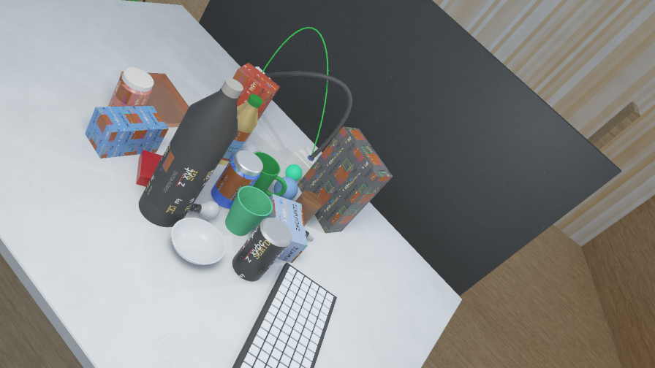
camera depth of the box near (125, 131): 89.5 cm.
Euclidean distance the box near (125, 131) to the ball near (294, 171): 42.0 cm.
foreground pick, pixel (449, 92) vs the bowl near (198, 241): The bowl near (198, 241).
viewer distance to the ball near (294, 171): 118.6 cm.
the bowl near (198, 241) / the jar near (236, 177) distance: 14.5 cm.
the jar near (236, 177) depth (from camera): 95.6 cm.
